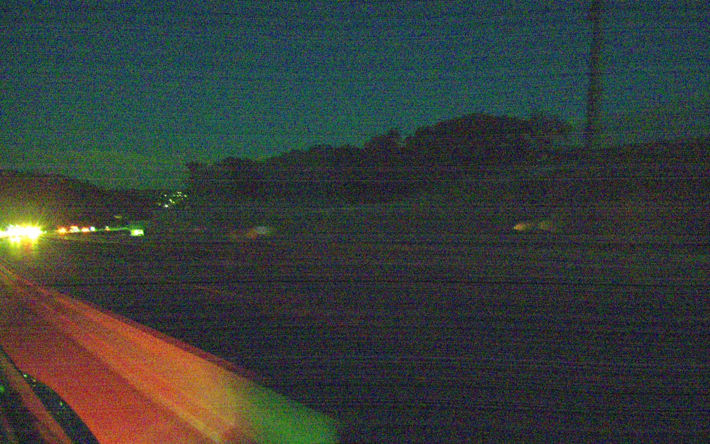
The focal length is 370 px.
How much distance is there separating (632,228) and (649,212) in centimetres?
687

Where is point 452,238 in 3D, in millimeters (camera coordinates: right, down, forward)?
(19131, 3248, 68806)

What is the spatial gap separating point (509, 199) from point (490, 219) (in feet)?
23.5

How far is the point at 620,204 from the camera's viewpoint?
60.0m

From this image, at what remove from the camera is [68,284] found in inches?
391

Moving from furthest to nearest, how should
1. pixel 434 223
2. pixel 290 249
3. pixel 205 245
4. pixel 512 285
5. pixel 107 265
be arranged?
pixel 434 223 → pixel 205 245 → pixel 107 265 → pixel 290 249 → pixel 512 285

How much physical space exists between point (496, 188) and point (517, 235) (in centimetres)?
2016

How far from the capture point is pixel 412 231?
76.3 m

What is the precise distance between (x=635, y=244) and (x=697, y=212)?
1157 centimetres

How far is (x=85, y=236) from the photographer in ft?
112

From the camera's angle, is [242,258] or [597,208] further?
[597,208]

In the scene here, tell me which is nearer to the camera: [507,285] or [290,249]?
[507,285]

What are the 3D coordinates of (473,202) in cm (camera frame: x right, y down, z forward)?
(2652, -373, 7898)

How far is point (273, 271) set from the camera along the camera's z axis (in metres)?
12.7

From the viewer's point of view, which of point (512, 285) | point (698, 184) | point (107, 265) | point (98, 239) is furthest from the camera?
point (698, 184)

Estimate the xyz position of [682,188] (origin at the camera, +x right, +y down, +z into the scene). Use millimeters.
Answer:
(51315, -4775, 56910)

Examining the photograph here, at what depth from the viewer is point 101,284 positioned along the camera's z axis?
989cm

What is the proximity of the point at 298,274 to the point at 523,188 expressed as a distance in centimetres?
7447

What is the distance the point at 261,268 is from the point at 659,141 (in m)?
98.0

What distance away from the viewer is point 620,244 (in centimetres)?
5135

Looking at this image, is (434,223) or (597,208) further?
(434,223)

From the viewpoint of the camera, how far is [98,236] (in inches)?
1242

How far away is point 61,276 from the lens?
1173 cm
